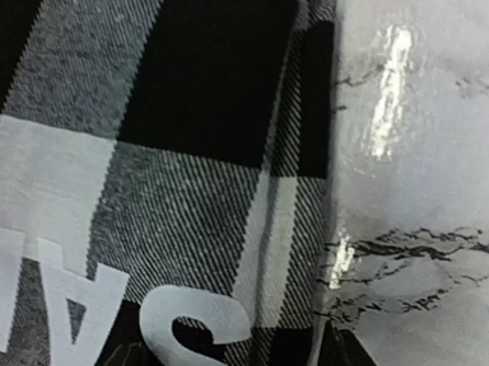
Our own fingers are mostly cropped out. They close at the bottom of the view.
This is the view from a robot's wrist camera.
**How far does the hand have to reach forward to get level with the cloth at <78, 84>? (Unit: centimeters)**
3.8 centimeters

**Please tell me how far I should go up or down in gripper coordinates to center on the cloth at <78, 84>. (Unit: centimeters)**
5.5 centimeters up

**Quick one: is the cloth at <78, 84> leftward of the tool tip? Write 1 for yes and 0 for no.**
1

